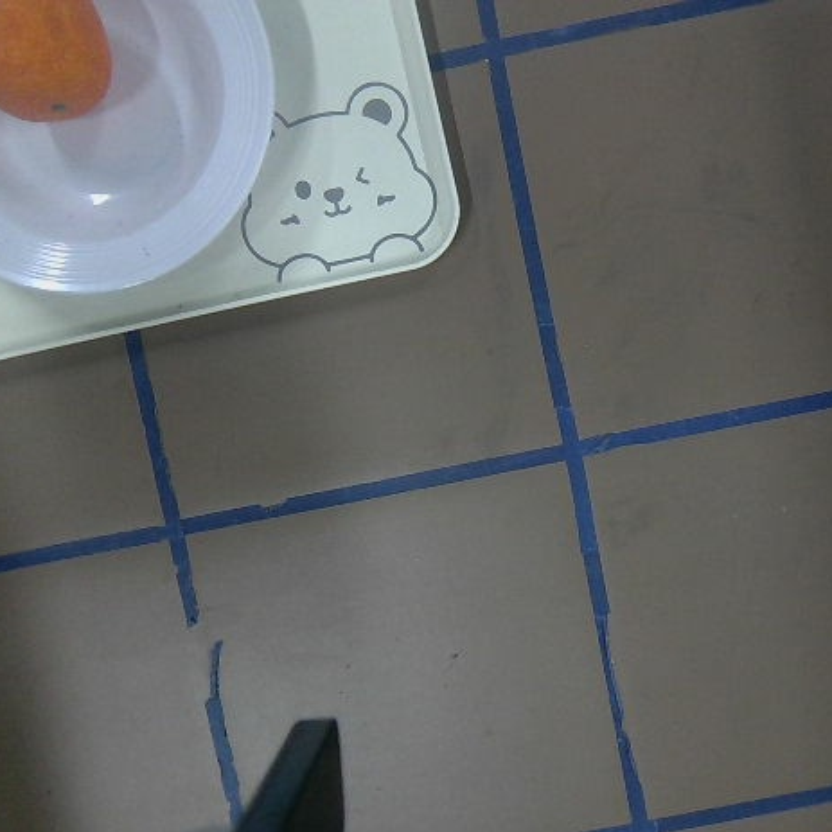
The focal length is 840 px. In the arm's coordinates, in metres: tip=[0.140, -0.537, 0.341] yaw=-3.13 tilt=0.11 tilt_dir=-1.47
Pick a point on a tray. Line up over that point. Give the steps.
Tray: pixel (354, 189)
Going straight down, the gripper lands at: (557, 528)
Error right in the picture ≈ -0.114 m
Error up in the picture ≈ 0.201 m
Picture right, in the arm's axes = (cos(yaw), sin(yaw)) = (cos(-3.13), sin(-3.13)) = (-1.000, -0.012)
Picture up, in the arm's axes = (-sin(yaw), cos(yaw)) = (0.012, -1.000)
Move = error right * picture right + error up * picture up = -0.114 * (-1.000, -0.012) + 0.201 * (0.012, -1.000) = (0.116, -0.200) m
New position = tip + move = (0.140, -0.537) + (0.116, -0.200) = (0.256, -0.737) m
Distance to move = sqrt(0.116^2 + (-0.200)^2) = 0.231 m
Lined up before moving (within 0.02 m)? 0.231 >= 0.02, so no
